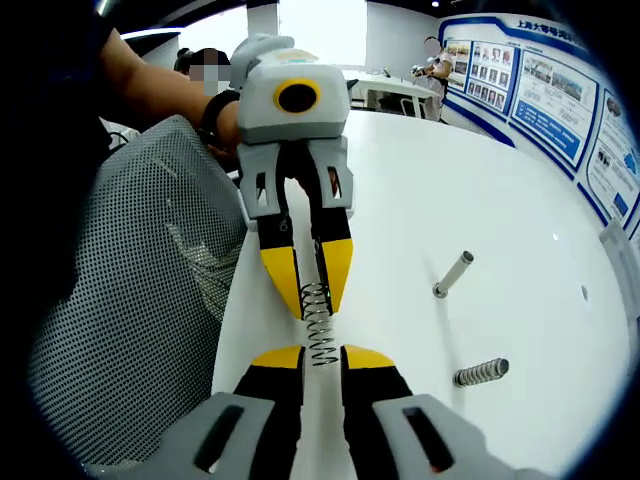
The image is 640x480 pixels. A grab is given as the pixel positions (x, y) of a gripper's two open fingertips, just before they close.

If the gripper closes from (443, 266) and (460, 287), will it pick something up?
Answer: Yes

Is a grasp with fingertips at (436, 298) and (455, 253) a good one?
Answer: Yes

